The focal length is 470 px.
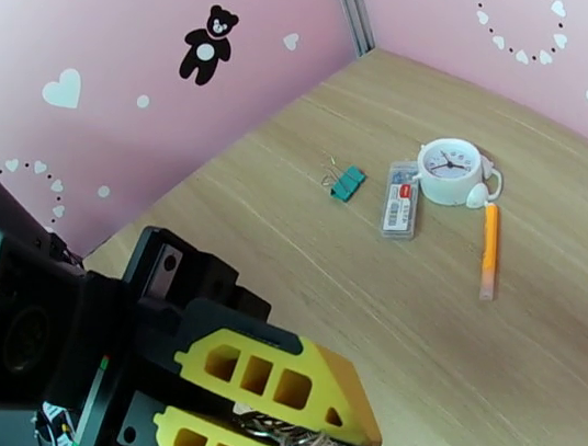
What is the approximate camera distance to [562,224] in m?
0.499

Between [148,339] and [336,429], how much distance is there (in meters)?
0.065

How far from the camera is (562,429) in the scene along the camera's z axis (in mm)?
350

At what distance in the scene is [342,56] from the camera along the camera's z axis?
0.950 metres

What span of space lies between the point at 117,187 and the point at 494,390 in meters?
0.696

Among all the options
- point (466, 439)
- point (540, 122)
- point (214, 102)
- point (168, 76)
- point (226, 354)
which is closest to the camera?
point (226, 354)

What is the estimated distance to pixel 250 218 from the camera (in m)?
0.674

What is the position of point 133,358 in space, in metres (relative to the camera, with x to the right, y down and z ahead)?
(-0.053, 0.044, 0.141)

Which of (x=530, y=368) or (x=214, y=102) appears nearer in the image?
(x=530, y=368)

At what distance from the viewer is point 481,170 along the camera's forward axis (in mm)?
559

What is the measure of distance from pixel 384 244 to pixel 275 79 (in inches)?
18.56

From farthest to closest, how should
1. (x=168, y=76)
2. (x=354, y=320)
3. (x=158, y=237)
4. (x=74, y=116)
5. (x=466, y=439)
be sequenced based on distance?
1. (x=168, y=76)
2. (x=74, y=116)
3. (x=354, y=320)
4. (x=466, y=439)
5. (x=158, y=237)

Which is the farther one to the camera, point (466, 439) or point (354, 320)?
point (354, 320)

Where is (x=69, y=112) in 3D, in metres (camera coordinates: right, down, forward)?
(-0.370, -0.189, 0.685)

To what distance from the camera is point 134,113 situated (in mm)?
757

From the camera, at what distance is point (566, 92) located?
22.54 inches

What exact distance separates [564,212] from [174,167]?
66.9 centimetres

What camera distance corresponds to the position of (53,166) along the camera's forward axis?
70.9 cm

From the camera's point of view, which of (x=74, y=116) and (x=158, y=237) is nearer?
(x=158, y=237)

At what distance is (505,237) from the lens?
0.517 m

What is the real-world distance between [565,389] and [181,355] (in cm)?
40.8

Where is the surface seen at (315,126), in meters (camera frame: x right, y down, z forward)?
(0.037, -0.163, 0.773)

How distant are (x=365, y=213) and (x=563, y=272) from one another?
27.2cm
